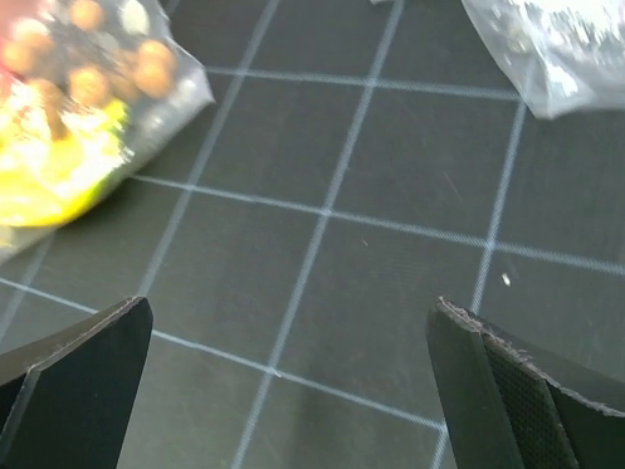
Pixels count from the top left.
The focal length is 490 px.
Measured along the approach axis, the fingertips are short of the bag seen at [43, 79] by 21.7 centimeters.
The side of the gripper that the bag seen at [43, 79] is on is the left.
